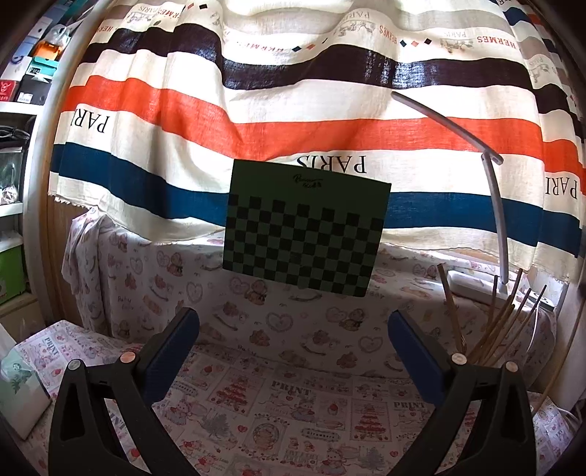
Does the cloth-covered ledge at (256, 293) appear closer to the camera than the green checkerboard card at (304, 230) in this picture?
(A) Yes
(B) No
B
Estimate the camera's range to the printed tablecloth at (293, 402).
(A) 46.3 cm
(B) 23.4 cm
B
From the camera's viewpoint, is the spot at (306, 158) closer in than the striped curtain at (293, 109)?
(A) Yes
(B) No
B
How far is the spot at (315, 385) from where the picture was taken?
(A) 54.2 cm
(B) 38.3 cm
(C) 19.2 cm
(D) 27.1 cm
D
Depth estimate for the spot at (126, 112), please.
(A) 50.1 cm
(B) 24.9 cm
B
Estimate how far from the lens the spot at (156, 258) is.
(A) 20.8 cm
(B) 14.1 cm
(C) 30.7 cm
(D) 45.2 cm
C
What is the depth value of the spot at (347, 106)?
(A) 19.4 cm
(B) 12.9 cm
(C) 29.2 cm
C
